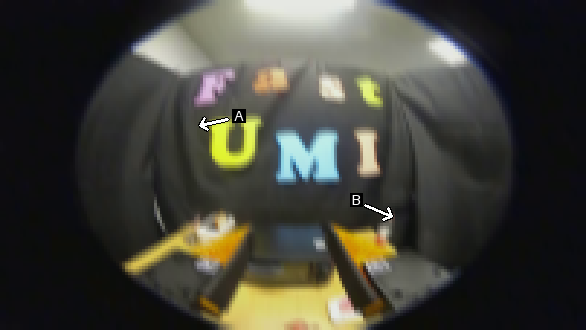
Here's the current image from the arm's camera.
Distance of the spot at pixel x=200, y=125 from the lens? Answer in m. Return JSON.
{"answer_m": 0.717}
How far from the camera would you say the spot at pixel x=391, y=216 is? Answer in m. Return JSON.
{"answer_m": 0.511}
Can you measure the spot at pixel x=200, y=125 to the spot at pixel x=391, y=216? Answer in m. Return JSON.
{"answer_m": 1.147}
